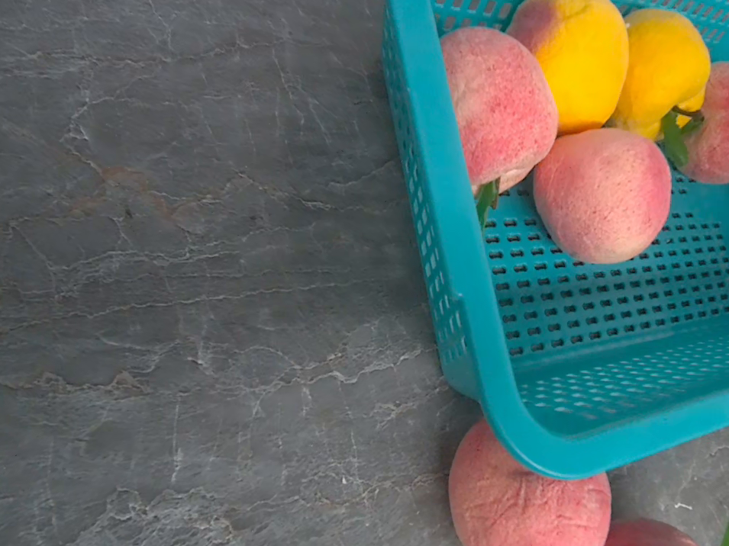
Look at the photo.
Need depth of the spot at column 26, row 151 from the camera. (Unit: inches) 9.6 inches
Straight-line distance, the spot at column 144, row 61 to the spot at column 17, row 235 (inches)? 3.6 inches
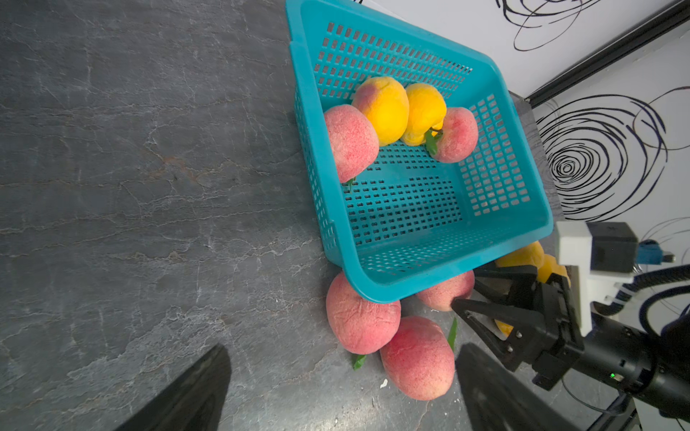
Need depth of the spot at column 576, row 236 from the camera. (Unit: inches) 8.0 inches
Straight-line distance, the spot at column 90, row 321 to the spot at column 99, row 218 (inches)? 2.8 inches
